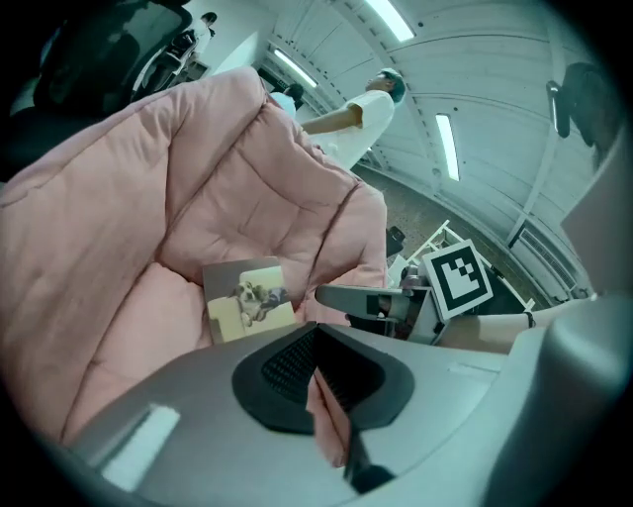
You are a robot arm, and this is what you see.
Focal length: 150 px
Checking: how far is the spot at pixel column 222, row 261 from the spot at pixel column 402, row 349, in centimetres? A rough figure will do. 36 centimetres
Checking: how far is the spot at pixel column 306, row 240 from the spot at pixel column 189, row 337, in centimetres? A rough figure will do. 35 centimetres
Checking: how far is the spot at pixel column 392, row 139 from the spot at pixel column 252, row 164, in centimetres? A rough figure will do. 379 centimetres
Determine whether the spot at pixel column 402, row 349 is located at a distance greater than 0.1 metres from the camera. nope
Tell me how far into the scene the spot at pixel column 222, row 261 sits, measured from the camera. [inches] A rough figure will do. 12 inches
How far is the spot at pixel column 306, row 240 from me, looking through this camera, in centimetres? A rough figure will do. 43 centimetres
